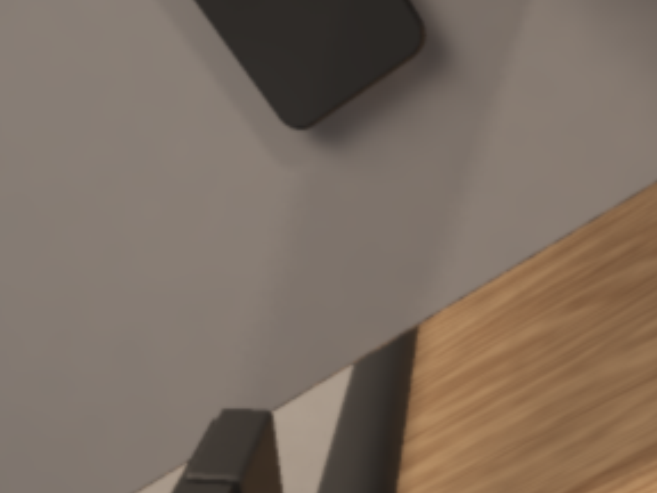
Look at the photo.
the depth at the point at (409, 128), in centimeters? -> 32.1 cm
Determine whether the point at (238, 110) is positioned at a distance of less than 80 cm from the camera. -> yes
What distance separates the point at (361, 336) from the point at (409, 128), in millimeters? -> 106 mm
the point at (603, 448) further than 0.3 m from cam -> yes
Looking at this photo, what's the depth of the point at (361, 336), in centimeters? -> 36.0 cm
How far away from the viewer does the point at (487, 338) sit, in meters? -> 0.971 m
